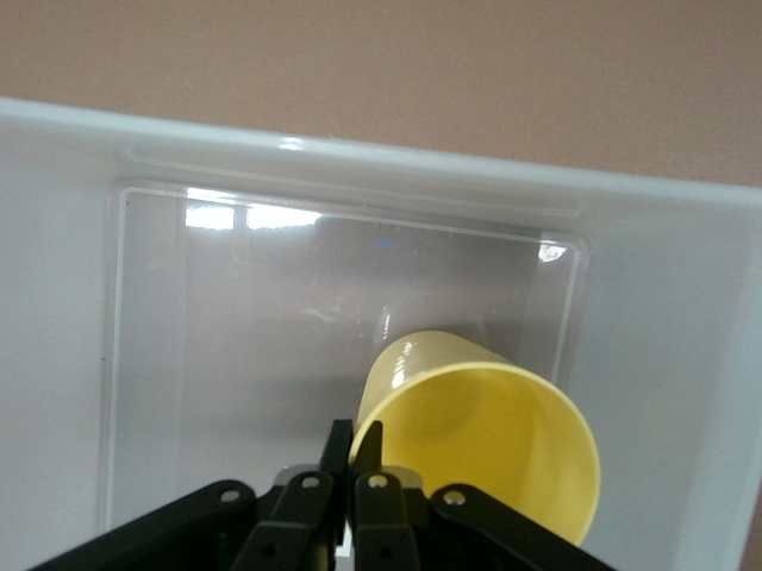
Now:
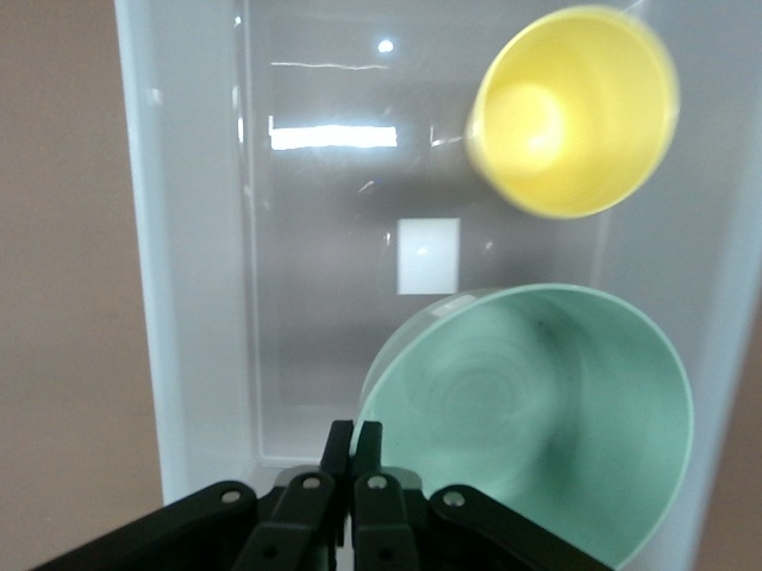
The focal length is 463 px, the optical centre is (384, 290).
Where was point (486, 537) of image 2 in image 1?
on the gripper
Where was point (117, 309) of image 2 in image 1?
out of view
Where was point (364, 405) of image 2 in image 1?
moved
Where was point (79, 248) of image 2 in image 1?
out of view
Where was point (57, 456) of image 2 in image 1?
out of view
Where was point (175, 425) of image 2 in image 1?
out of view
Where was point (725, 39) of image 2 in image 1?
[681, 300]
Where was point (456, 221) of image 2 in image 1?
hidden
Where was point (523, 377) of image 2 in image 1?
out of view
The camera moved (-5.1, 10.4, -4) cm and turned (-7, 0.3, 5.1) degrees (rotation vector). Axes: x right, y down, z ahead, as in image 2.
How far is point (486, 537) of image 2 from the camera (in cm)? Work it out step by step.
Match in image 1: it moves with the camera, so can't triangulate
Depth by eye ~ 9.6 cm
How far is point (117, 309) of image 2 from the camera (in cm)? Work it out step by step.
Match in image 1: out of view, so can't triangulate
Depth by eye ~ 28.7 cm
